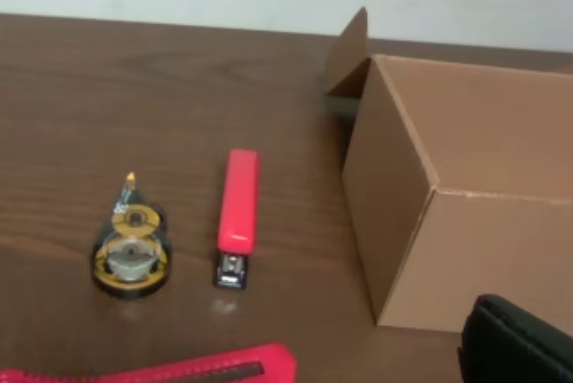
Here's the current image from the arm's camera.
What's the approach distance from the fingertips to the box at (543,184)? Give it in inches. -> 10.6
How far apart sideways are the gripper tips and the box, and in what direction? Give it in inches. Use signs: + is right. -> +9.6
